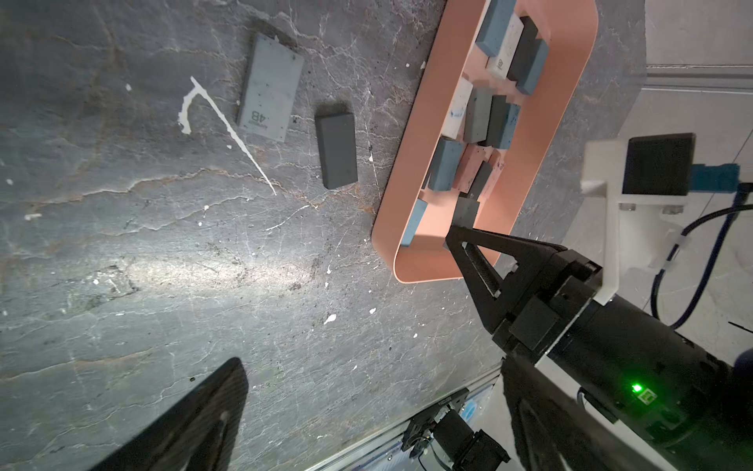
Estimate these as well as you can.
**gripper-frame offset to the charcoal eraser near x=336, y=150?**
left: 26 millimeters, up: 50 millimeters, forward: 116 millimeters

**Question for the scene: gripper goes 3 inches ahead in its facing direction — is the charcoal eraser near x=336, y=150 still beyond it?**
yes

